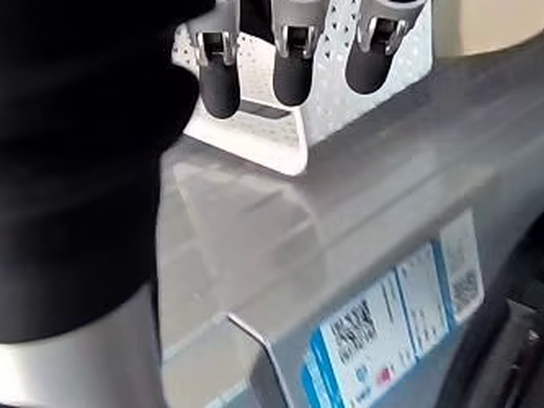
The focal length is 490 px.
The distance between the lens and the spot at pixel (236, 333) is 10.1 inches.
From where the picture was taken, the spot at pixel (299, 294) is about 10.4 inches away.
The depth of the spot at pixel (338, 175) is 13.7 inches.
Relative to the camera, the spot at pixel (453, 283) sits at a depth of 10.9 inches.
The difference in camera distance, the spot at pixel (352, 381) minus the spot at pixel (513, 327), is -2.2 inches.
